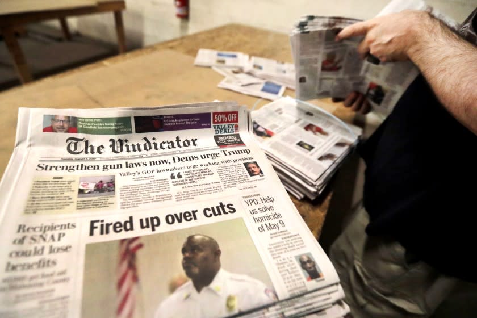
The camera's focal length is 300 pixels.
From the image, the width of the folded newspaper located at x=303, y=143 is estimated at 0.250 metres.
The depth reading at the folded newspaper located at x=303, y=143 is 0.759 metres.
